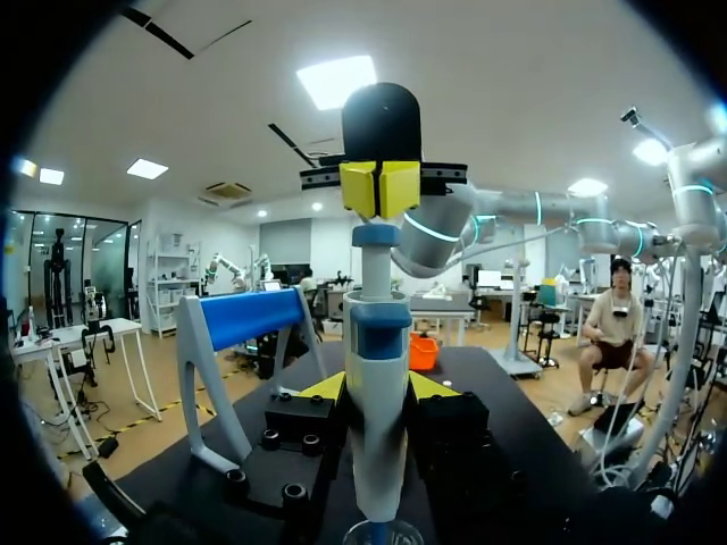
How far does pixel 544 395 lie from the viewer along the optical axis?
1610 millimetres

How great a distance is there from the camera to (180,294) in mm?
3464

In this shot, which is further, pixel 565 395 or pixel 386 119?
pixel 565 395

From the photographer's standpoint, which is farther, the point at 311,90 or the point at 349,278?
the point at 349,278

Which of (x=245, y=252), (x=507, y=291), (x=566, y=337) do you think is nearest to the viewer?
(x=566, y=337)

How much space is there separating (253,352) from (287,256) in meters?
3.475

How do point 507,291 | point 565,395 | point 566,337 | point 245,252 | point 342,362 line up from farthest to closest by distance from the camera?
point 245,252, point 507,291, point 566,337, point 565,395, point 342,362

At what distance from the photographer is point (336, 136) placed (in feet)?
7.728

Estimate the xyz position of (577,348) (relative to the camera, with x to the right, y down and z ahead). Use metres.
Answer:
(3.120, 0.982, 2.657)

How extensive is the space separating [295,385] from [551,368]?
112.89 inches

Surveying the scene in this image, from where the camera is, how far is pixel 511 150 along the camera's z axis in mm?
2370

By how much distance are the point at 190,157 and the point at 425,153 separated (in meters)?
3.124

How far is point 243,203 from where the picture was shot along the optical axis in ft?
13.529

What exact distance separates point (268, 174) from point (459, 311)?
3.267 m

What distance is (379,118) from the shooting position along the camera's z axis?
169mm

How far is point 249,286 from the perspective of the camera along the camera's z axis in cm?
281.2

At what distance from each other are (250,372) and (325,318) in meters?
2.594

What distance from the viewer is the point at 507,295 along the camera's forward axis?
5.092 metres

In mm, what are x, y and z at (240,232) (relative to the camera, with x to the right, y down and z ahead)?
(-3496, -1354, 5442)

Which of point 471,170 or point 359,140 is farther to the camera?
point 471,170

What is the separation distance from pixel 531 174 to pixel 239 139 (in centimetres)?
406.0

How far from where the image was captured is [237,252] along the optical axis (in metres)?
5.336

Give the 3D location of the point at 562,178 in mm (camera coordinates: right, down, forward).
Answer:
(3028, -1712, 2742)
